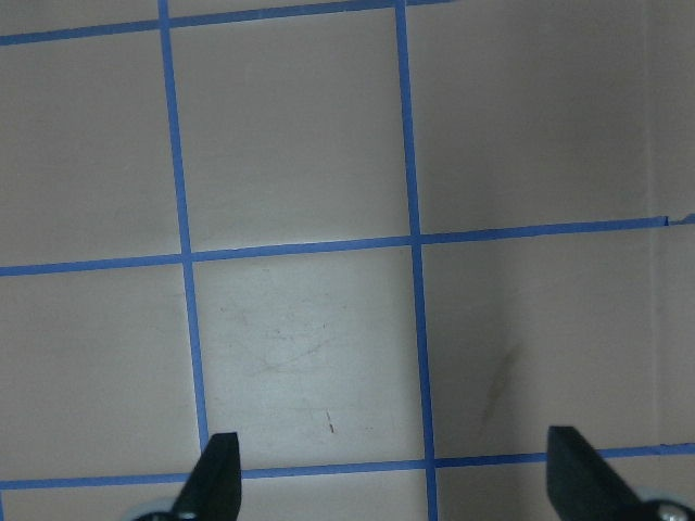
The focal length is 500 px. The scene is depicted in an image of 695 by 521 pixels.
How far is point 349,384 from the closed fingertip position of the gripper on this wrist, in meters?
0.381

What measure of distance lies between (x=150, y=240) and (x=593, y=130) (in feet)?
1.534

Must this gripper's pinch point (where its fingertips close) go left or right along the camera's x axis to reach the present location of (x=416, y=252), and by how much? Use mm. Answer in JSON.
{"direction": "right", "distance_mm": 56}

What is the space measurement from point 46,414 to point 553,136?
0.613m

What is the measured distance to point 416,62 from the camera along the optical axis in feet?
1.660

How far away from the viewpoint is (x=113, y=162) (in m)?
0.525

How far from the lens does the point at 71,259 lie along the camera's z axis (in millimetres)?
534

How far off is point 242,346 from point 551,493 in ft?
1.404

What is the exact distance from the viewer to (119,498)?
0.553 metres

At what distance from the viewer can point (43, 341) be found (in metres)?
0.542

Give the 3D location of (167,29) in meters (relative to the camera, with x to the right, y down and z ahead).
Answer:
(-0.186, -0.237, 0.512)

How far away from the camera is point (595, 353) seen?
52.2cm

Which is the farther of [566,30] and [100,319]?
[100,319]

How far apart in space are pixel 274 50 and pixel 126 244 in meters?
0.253

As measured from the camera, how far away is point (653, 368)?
521 mm

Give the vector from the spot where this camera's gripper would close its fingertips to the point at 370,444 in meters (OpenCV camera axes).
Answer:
(0.009, 0.137, 0.378)

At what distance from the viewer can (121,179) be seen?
52.6cm

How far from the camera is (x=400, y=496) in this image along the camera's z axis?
54.1cm

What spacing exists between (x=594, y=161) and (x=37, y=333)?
0.611 meters

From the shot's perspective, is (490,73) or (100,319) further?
(100,319)

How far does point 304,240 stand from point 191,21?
0.820 feet

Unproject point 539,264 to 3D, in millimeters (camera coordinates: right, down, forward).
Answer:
(194, 2, 517)

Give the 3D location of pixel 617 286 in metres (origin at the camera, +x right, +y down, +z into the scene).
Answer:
(0.274, 0.024, 0.516)

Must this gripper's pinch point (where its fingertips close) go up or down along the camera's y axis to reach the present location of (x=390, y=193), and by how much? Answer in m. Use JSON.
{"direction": "up", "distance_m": 0.128}
